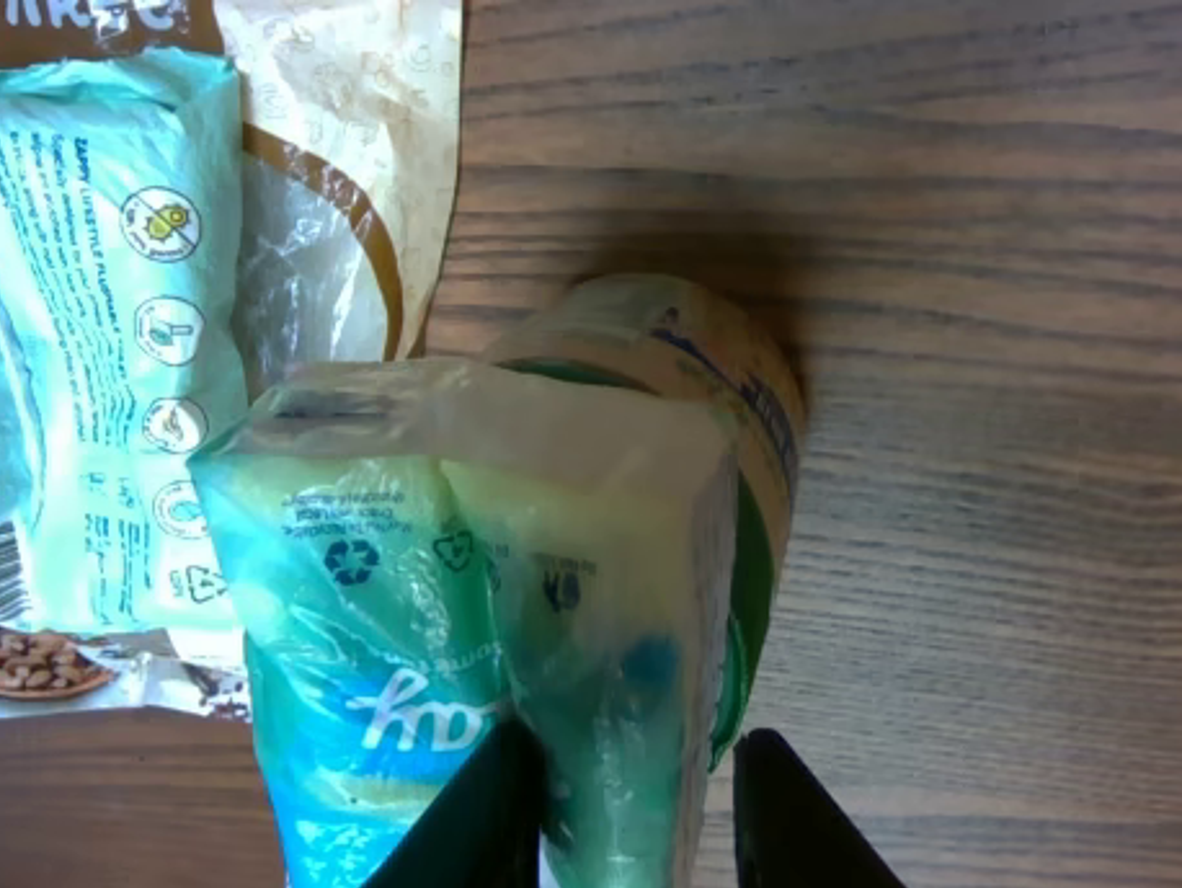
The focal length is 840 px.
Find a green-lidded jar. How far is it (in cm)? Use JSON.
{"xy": [646, 334], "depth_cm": 13.6}
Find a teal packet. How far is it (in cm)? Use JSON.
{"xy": [42, 179], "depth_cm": 14.2}
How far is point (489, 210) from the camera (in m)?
0.176
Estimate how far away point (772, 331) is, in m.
0.173
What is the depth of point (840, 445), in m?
0.180
